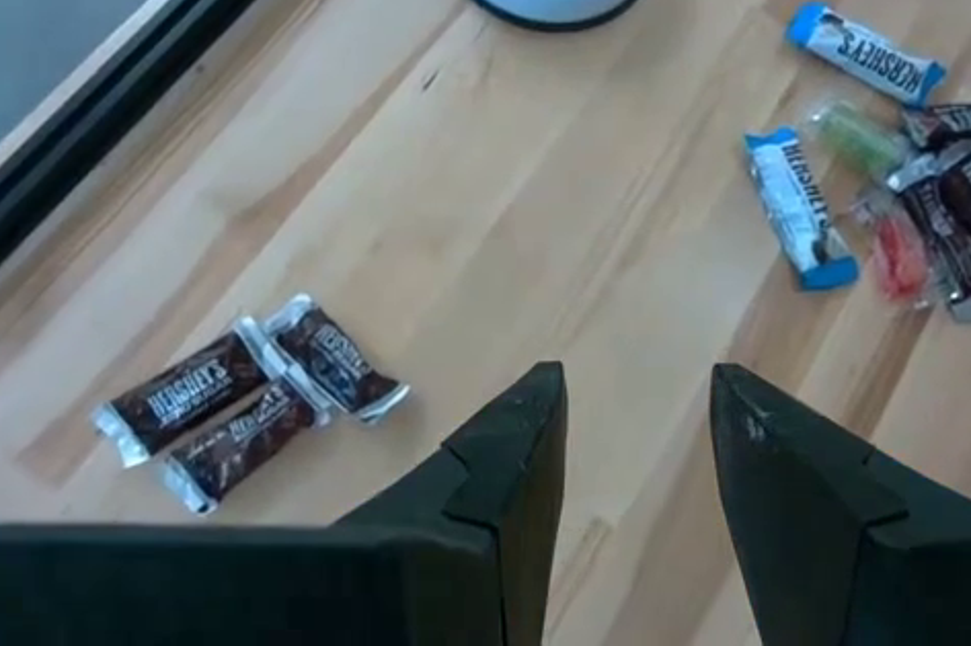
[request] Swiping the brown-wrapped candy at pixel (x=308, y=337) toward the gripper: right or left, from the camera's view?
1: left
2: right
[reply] 2
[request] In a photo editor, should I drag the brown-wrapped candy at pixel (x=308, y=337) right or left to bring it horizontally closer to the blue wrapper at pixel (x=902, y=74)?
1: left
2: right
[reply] 2
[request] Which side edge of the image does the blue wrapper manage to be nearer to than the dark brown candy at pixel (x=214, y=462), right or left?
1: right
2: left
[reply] 1
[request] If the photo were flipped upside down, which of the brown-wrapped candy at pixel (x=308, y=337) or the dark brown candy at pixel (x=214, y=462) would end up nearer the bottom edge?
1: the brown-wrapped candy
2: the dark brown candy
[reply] 1
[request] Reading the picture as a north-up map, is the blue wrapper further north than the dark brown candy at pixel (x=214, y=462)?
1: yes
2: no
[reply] 1
